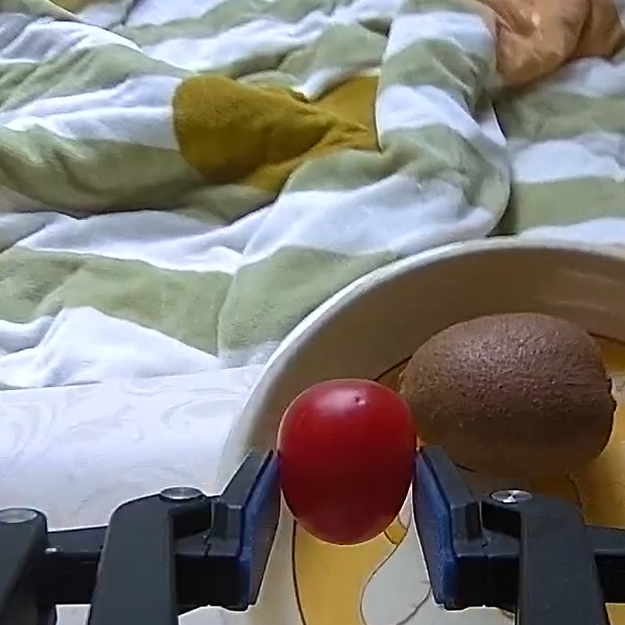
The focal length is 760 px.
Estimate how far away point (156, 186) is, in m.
0.568
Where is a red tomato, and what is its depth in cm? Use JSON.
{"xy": [344, 440], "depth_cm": 13.7}
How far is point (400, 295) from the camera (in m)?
0.235
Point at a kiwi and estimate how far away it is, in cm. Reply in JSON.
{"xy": [513, 394], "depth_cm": 19.7}
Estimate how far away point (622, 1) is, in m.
0.784
